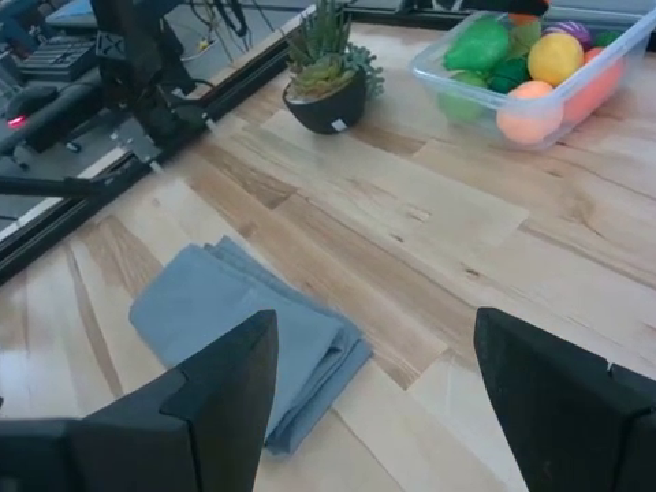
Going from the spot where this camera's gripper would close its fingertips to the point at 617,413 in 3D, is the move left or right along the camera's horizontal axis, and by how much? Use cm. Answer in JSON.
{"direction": "right", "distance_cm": 2.7}

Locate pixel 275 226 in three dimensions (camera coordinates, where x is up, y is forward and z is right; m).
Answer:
(0.021, 0.478, -0.056)

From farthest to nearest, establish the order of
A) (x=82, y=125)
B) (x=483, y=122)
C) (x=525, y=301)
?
(x=82, y=125), (x=483, y=122), (x=525, y=301)

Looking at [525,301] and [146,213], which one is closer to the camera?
[525,301]

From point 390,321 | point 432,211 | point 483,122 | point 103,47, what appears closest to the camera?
point 390,321

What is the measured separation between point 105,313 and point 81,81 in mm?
697

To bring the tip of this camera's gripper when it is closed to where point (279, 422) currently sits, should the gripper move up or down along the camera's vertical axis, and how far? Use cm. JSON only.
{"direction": "down", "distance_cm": 9.9}

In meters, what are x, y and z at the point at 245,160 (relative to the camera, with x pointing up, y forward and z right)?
(0.114, 0.596, -0.110)

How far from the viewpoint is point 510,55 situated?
42.7 centimetres

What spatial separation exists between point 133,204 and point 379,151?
374 millimetres

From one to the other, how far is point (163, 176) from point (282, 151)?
20.7 cm

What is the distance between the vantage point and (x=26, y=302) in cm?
58.1

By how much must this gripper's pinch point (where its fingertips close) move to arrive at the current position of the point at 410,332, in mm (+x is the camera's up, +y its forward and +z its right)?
(-45, 220, 49)

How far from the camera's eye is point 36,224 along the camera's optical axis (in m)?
0.676

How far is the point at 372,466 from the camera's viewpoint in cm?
27.7

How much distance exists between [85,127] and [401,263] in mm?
878

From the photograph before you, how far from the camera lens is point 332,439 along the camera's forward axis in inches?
11.76

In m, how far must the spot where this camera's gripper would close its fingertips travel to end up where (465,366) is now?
0.212

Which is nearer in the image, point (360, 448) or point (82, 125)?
point (360, 448)

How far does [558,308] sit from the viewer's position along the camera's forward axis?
29.6 centimetres

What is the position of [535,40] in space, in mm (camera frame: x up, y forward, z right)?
(199, 423, 200)

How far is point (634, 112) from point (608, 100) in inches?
1.17

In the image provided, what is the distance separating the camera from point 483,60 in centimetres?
42.8

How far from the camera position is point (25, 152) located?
0.943 meters

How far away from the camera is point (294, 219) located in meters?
0.472

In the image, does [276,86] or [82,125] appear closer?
[276,86]

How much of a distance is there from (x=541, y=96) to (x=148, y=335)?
399mm
